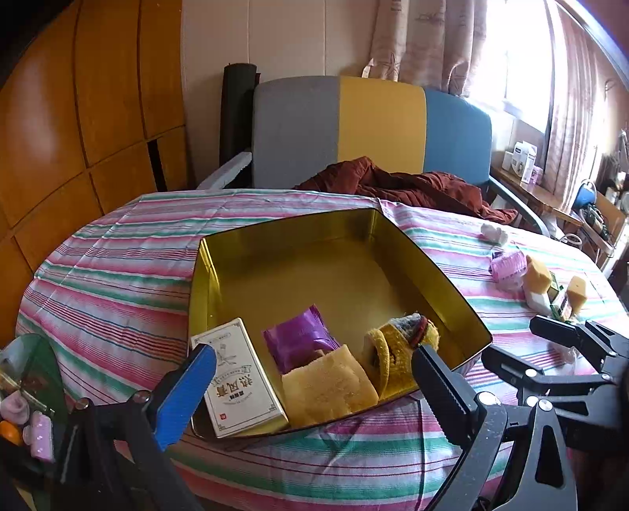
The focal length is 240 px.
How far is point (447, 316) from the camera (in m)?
0.250
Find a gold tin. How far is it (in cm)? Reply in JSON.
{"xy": [437, 274], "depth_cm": 25.8}
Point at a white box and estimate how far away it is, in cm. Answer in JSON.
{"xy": [240, 377], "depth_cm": 16.3}
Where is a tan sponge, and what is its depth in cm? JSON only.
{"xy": [326, 385], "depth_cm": 17.3}
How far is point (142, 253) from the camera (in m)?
0.381
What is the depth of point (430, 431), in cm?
16.8
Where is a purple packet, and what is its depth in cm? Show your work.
Position in the image: (299, 342)
Edges: (271, 355), (325, 326)
Size in the image = √((325 − 271)² + (355 − 326)²) = 61 px
Physical size ≈ 5.8 cm
Distance from the camera = focal length × physical size ÷ size in the image = 240 × 5.8 ÷ 61 = 22.8 cm
